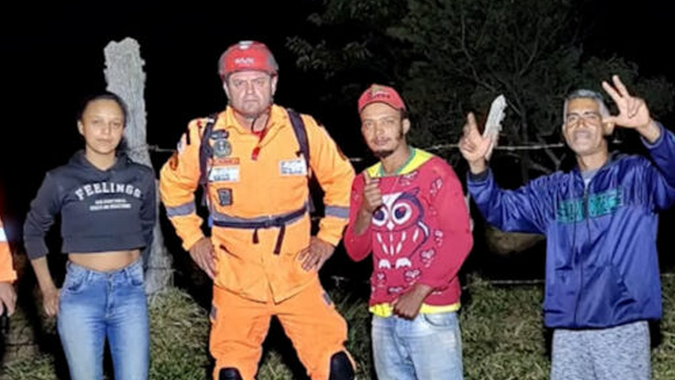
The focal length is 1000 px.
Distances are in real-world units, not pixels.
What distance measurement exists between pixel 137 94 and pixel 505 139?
21.3 ft

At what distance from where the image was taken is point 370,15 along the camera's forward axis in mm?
14560

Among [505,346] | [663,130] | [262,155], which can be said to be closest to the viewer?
[663,130]

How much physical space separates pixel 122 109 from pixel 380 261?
1494mm

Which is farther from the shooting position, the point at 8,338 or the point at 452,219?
the point at 8,338

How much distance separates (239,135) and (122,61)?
2.88 m

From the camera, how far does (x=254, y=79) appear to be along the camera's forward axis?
191 inches

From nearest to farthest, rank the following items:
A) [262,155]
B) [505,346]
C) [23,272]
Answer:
1. [262,155]
2. [505,346]
3. [23,272]

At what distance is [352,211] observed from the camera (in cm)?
489

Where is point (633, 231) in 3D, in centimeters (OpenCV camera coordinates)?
(127, 18, 425)

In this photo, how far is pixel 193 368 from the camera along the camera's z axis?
22.5 feet

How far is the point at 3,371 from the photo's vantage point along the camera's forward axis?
7.29 m

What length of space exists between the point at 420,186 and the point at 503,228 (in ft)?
1.56

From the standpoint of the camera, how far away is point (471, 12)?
12660mm

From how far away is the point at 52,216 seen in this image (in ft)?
16.4

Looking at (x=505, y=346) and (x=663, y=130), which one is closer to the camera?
(x=663, y=130)

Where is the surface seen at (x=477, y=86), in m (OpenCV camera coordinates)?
(1.74, -1.29, 12.48)

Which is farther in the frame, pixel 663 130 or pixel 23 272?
pixel 23 272

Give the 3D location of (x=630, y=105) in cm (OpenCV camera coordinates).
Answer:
(120, -35, 408)

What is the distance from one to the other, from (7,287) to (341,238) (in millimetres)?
1704

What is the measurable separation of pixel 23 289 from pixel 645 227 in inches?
259

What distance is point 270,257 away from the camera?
4.87 metres

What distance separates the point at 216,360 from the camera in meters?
5.00
